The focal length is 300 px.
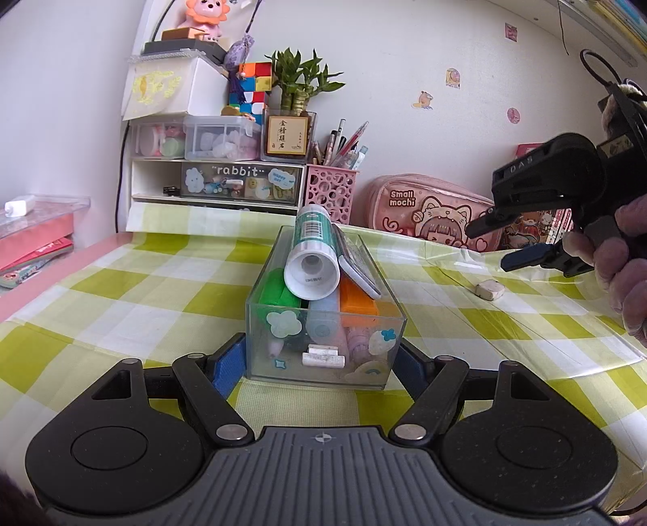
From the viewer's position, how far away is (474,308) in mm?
257

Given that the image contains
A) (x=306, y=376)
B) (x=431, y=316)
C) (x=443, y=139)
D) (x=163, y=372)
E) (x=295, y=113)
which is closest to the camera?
(x=163, y=372)

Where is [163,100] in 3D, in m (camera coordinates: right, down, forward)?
(-0.165, -0.179, 0.246)

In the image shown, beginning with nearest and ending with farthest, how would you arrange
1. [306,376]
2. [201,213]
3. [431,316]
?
[306,376], [431,316], [201,213]

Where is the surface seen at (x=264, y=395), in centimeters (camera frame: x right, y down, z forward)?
(-2.7, 5.7, 13.1)

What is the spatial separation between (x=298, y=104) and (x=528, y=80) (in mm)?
459

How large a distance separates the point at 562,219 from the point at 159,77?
55.2 cm

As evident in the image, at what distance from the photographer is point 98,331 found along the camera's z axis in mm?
147

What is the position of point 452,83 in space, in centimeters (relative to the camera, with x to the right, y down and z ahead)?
(22.6, -32.9, 41.5)

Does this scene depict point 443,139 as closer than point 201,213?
No

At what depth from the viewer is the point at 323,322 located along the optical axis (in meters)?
0.128

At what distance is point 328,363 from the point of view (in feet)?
0.433

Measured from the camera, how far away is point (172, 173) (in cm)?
35.5

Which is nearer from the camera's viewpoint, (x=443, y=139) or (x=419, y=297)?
(x=419, y=297)

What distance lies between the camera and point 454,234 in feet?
1.374

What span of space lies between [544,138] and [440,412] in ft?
2.079

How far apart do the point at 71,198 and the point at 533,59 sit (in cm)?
96.2

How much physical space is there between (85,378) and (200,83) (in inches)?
12.18

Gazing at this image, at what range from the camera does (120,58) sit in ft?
1.153

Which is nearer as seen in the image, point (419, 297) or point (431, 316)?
point (431, 316)

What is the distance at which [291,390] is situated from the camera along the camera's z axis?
0.136 m

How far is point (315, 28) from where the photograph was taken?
1.236 ft

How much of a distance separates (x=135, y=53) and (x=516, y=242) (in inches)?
24.38
